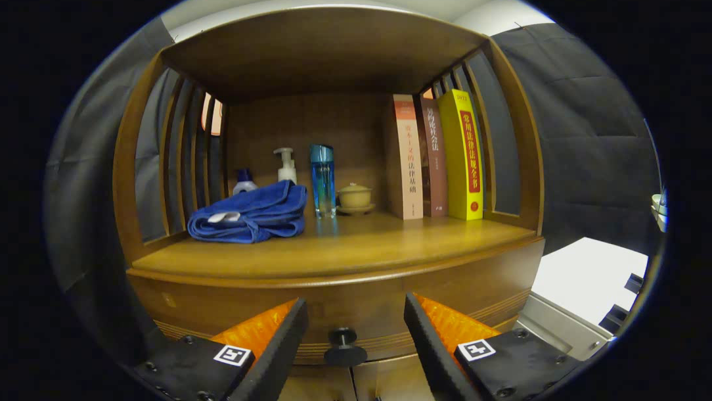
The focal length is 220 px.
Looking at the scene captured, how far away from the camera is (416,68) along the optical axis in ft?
1.260

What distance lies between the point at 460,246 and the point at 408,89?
0.507 meters

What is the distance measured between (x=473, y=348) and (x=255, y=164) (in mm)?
566

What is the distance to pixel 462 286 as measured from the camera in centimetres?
18.5

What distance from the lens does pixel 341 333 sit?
0.539ft

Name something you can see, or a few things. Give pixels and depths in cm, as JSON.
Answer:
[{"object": "dark blue cap", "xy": [245, 177], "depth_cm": 46.5}, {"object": "wooden cabinet", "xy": [200, 302], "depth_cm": 15.0}, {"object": "saucer", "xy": [356, 210], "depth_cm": 46.3}]

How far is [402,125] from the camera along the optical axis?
14.79 inches

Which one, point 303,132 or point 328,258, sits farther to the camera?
point 303,132

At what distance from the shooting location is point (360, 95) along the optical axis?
529 mm

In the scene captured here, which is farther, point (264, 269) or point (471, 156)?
point (471, 156)

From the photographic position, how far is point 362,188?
0.460 metres

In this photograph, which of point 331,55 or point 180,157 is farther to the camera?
point 331,55

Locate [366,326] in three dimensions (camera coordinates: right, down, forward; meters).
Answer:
(0.011, 0.136, 0.171)

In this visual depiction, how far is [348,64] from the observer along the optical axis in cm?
37.0

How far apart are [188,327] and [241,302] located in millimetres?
110

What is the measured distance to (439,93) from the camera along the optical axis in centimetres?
43.7

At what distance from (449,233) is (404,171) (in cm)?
16.2

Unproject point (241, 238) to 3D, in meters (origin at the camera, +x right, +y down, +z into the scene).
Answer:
(-0.160, 0.058, 0.266)
